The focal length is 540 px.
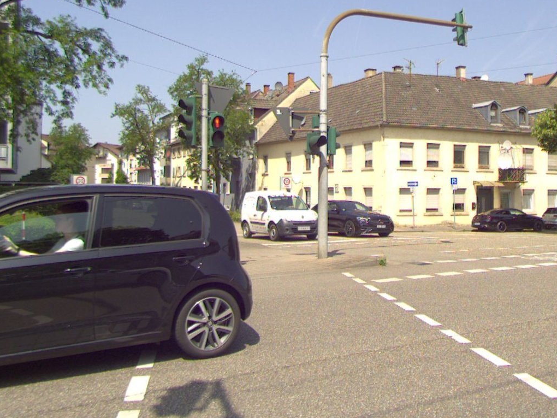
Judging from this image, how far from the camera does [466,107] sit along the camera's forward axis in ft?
124

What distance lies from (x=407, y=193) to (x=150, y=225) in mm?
31301

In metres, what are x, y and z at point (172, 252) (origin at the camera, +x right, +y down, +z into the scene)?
(-0.89, 0.35, 4.64)

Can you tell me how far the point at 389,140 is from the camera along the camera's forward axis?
33.8m

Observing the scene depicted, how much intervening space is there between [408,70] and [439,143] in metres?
8.67

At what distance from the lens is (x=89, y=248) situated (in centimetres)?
476

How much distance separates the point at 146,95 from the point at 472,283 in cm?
6996

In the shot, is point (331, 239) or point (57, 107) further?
point (57, 107)

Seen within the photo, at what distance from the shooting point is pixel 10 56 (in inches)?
851

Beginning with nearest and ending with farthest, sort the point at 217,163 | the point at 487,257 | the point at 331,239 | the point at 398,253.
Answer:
the point at 487,257
the point at 398,253
the point at 331,239
the point at 217,163

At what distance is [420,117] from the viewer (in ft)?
114

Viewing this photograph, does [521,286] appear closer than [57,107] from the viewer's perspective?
Yes

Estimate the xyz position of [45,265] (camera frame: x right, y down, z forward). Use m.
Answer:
(-1.79, 0.41, 4.30)

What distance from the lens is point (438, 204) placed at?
35304 mm

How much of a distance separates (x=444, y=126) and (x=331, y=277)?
28.4m

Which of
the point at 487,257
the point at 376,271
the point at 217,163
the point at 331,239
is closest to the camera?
the point at 376,271

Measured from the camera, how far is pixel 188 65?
152ft

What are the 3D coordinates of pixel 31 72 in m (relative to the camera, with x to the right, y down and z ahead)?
(-9.92, -5.32, 22.22)

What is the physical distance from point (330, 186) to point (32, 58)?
2268 centimetres

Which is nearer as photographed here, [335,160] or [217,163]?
[335,160]

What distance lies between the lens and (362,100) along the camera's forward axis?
38224 mm

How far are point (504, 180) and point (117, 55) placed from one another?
27.0m

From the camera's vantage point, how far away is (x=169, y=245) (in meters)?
4.67
